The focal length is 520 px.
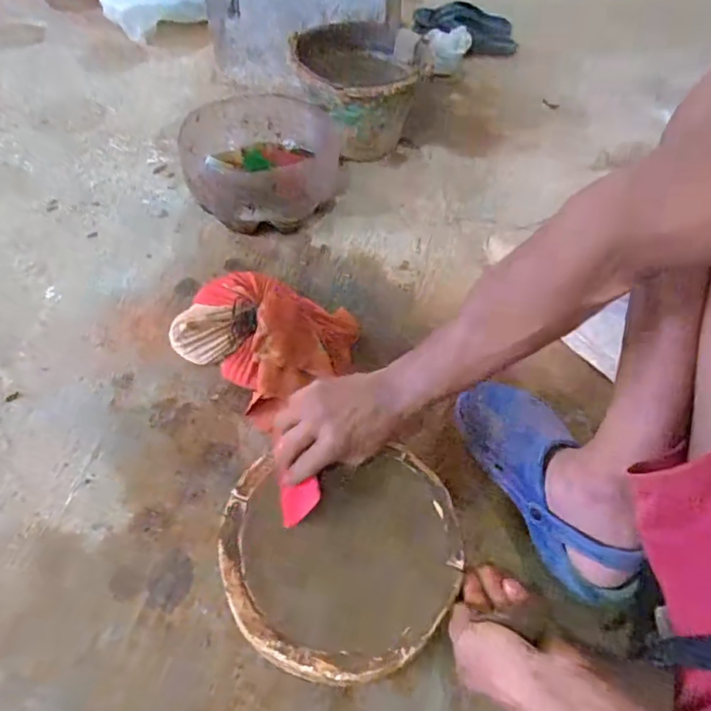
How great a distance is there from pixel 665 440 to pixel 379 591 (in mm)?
296

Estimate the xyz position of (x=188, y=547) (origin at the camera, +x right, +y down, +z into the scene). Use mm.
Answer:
(-175, 201, 545)

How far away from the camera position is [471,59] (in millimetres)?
1213

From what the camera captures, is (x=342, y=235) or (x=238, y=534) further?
(x=342, y=235)

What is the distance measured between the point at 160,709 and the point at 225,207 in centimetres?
62.8

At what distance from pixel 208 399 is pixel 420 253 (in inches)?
16.16

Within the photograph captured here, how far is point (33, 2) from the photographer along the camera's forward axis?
131.2cm

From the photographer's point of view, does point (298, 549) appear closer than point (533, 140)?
Yes

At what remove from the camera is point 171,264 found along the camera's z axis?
80.9 centimetres

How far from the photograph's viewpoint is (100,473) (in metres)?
0.59

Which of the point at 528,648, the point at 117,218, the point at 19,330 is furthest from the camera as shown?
the point at 117,218

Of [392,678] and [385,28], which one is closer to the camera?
[392,678]

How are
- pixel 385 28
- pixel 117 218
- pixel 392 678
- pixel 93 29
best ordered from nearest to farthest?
pixel 392 678, pixel 117 218, pixel 385 28, pixel 93 29

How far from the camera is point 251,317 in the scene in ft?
2.13

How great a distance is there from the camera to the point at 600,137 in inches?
41.18

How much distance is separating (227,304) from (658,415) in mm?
487

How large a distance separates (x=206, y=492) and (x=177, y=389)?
5.95 inches

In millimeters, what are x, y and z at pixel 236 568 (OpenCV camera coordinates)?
(-112, 202, 495)

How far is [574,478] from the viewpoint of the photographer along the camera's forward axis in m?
0.51

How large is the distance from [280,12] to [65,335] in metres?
0.77

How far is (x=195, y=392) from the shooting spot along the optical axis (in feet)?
2.19

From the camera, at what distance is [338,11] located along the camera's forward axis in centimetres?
101.0

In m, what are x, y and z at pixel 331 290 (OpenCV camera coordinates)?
(-0.036, -0.101, 0.805)
